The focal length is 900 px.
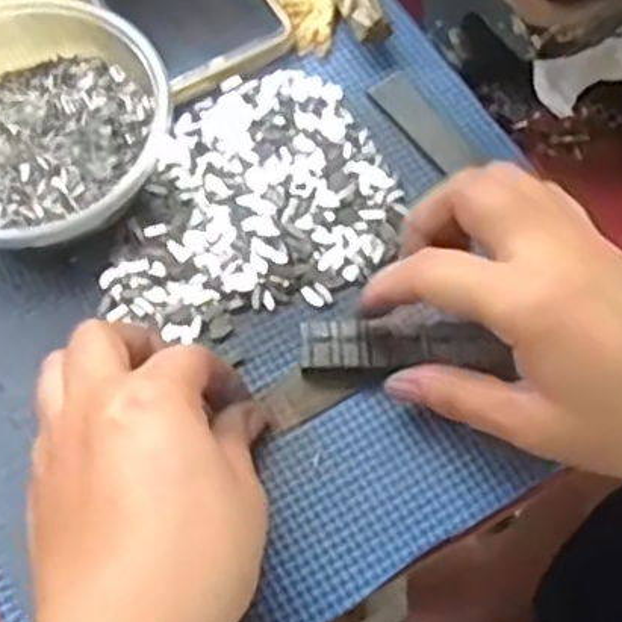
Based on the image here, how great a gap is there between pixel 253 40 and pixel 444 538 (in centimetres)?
23.5

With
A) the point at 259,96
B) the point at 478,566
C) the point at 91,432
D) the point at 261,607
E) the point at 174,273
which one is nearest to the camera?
the point at 91,432

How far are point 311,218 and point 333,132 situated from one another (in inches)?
1.74

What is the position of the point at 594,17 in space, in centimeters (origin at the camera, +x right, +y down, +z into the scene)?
(10.9, -11.4, 35.2)

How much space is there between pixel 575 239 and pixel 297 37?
18.1 centimetres

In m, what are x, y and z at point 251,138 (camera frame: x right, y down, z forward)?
(-0.026, -0.076, 0.393)

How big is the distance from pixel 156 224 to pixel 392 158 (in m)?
0.109

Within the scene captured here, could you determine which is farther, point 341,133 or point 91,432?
point 341,133

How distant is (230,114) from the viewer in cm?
40.1

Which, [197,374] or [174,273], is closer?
[197,374]

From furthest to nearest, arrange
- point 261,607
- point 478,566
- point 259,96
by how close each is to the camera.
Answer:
1. point 478,566
2. point 259,96
3. point 261,607

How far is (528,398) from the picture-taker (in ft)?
1.002

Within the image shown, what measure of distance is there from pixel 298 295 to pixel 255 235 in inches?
1.23

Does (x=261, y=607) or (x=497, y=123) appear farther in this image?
(x=497, y=123)

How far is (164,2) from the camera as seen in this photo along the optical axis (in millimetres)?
419

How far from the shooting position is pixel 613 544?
0.569m

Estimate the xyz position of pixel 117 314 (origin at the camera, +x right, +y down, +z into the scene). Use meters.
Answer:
(-0.078, 0.001, 0.361)

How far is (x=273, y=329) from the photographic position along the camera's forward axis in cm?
36.5

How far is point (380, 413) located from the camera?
0.349 meters

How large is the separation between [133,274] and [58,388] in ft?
0.235

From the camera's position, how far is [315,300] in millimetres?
368

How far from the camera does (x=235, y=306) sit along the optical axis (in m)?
0.367

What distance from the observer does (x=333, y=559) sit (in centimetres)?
33.4
